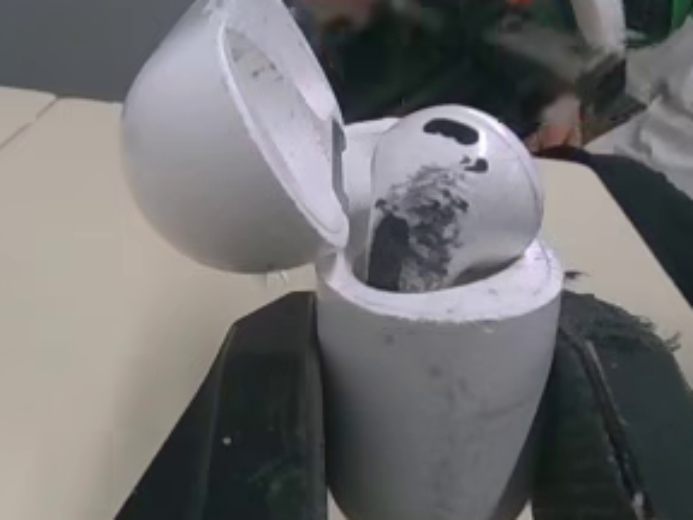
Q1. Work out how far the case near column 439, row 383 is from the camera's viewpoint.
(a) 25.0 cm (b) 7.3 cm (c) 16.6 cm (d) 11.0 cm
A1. b

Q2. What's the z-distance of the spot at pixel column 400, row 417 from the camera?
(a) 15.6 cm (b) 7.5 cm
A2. b

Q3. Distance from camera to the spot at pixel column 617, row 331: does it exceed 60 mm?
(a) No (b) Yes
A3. b

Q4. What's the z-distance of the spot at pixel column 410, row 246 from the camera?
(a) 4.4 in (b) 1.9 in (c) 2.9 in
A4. c

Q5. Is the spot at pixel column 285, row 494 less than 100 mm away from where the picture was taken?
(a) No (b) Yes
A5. b

